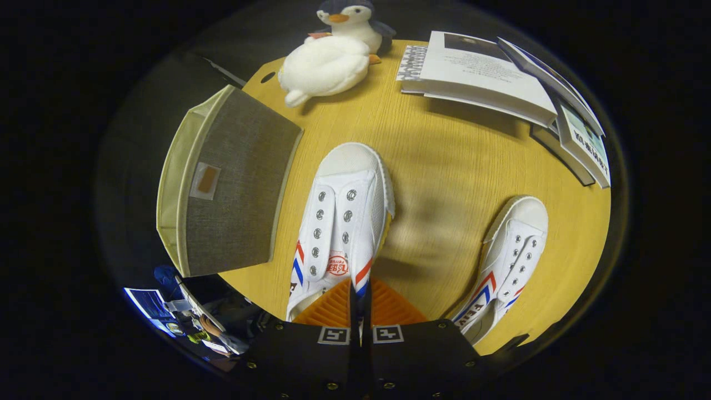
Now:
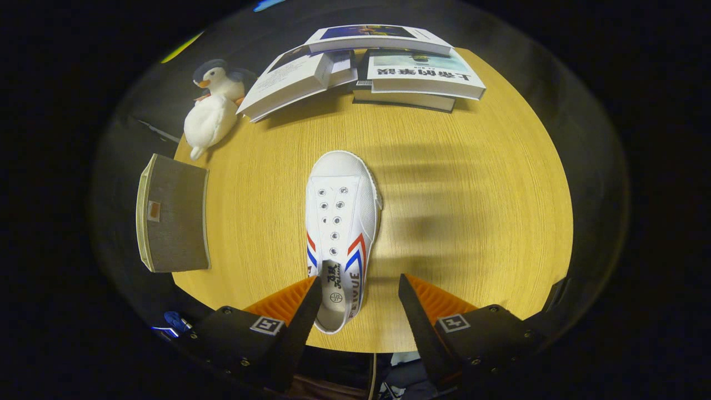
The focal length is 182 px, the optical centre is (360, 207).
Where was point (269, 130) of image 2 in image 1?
[429, 114]
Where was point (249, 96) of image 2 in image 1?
[438, 68]
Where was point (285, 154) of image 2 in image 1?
[459, 159]
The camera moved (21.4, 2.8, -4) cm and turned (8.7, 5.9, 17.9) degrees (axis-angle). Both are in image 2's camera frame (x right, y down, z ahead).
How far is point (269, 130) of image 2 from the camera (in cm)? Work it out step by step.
Match in image 1: (429, 114)
Lens distortion: too large to triangulate
Depth by eye ≈ 29.7 cm
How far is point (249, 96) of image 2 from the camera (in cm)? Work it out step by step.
Match in image 1: (438, 68)
Lens distortion: too large to triangulate
Depth by eye ≈ 21.7 cm
